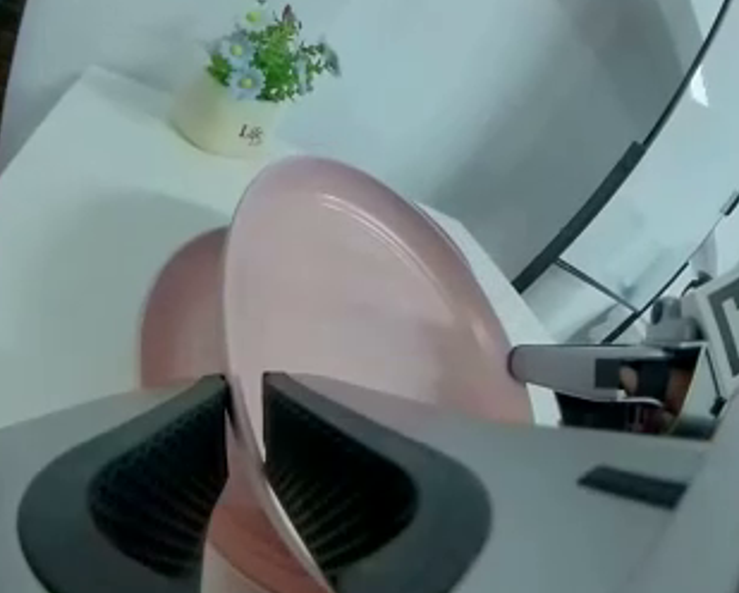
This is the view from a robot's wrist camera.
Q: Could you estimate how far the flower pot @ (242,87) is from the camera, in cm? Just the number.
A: 27.9
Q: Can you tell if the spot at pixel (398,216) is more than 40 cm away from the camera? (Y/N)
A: N
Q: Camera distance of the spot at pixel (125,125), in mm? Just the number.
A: 280
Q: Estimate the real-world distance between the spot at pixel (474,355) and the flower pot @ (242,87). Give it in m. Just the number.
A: 0.290
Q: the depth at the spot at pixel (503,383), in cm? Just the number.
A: 26.0
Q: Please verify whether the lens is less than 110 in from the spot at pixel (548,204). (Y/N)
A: Y
